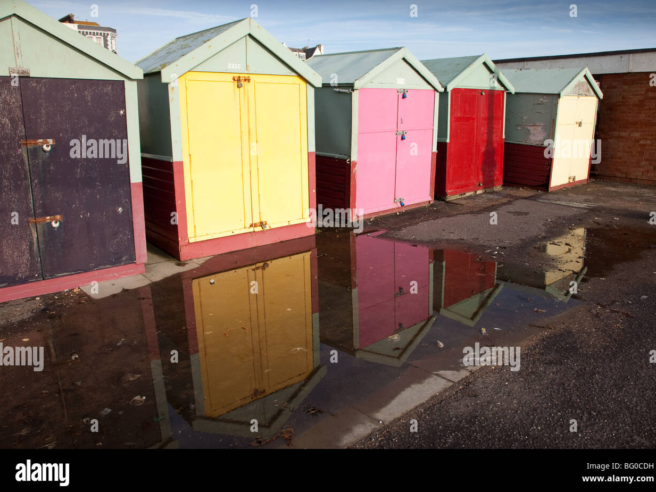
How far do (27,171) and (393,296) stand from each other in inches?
182

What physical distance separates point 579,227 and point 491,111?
13.7 feet

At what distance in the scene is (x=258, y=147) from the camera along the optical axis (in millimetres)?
7993

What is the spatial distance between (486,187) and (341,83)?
5.60 meters

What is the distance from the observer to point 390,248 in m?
8.43

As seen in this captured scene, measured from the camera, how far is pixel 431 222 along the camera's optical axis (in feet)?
33.4

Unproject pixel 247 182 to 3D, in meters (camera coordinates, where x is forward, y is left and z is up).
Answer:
(7.95, 1.26, 0.99)

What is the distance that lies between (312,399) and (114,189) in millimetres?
4139

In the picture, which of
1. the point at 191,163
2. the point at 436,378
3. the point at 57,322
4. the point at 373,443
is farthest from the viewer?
the point at 191,163

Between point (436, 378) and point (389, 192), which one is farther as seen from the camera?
point (389, 192)

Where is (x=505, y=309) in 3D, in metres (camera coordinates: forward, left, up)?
(5.97, -2.09, -0.75)

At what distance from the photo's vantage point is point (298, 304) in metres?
6.14

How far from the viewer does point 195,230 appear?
754 cm

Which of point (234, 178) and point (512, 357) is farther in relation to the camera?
point (234, 178)

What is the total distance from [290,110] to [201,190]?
203cm

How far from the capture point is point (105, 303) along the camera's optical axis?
6089 mm

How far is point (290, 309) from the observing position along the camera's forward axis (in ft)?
19.6

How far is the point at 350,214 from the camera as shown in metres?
9.83

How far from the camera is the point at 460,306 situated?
6.12 metres

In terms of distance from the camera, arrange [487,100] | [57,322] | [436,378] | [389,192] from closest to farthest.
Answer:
[436,378], [57,322], [389,192], [487,100]

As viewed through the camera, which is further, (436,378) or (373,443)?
(436,378)

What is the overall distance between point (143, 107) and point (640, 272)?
7.70 metres

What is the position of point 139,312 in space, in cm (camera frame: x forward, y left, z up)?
(586, 217, -76)
